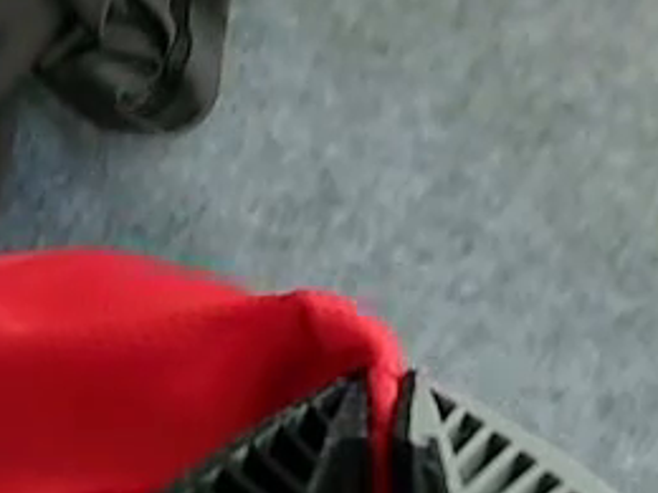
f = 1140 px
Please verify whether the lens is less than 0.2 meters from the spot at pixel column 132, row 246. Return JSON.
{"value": false}

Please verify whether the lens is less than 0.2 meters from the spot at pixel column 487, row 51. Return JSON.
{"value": false}

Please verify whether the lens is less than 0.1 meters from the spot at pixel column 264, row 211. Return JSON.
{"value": false}

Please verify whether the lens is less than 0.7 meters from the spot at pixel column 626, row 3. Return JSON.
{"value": true}

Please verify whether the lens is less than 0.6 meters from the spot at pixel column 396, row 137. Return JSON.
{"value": true}

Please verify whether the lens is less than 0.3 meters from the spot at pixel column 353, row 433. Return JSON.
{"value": true}

